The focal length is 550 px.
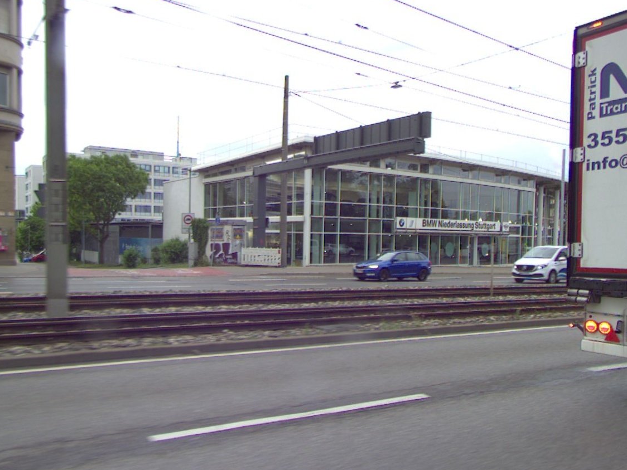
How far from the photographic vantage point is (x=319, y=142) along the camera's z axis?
28.6 m

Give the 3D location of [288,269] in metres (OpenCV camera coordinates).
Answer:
(-1.38, 1.77, 29.34)

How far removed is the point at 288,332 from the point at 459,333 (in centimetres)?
328

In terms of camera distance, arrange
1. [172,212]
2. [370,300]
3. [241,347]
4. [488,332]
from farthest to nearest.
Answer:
[172,212]
[370,300]
[488,332]
[241,347]

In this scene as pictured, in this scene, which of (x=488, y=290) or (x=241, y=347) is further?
(x=488, y=290)

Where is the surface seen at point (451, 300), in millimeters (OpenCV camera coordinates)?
(3493, 1619, 14524)

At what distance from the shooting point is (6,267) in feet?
72.7

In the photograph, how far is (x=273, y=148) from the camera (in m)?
38.5

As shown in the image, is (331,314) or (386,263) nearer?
(331,314)

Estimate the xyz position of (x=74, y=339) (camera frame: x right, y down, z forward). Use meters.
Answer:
(-3.43, 1.45, 7.53)

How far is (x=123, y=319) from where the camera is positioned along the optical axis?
9.45 meters

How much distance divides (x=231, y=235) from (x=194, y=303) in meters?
20.4

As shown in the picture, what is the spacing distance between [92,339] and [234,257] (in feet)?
82.9

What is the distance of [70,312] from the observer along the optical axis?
30.8ft

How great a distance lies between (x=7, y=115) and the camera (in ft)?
78.9

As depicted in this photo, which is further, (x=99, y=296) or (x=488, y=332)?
(x=99, y=296)

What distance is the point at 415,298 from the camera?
14.5 metres

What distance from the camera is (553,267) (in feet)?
19.6

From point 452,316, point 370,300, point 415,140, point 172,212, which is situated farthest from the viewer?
point 172,212

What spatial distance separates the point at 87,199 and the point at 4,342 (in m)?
59.8

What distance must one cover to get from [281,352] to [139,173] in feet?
178

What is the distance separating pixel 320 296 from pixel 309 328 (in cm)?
558

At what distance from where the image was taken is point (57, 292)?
9954 millimetres
